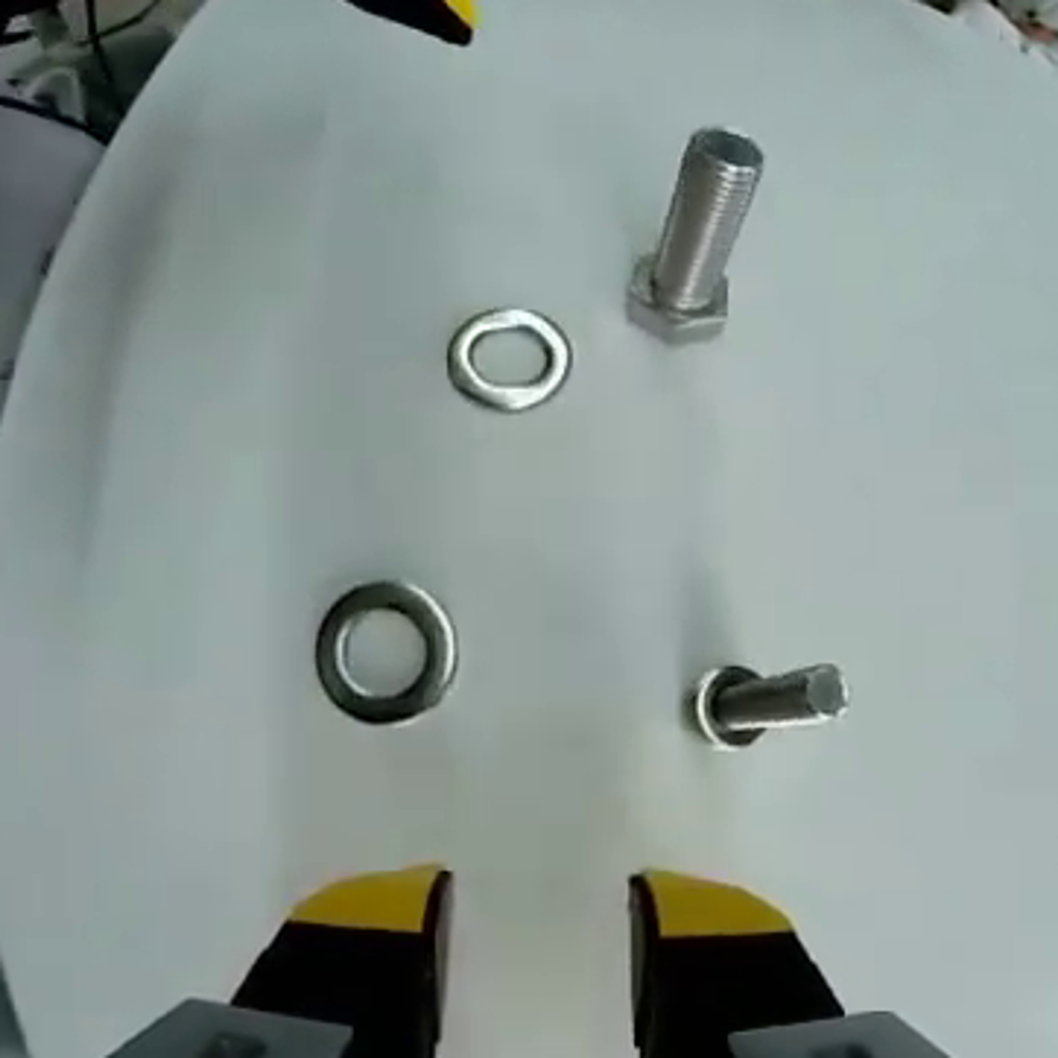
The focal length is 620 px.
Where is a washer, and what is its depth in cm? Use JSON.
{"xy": [510, 320], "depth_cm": 17.0}
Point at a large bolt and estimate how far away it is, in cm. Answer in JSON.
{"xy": [679, 284], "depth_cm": 15.2}
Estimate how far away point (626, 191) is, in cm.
18.4
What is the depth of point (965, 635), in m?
0.151
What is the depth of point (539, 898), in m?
0.139
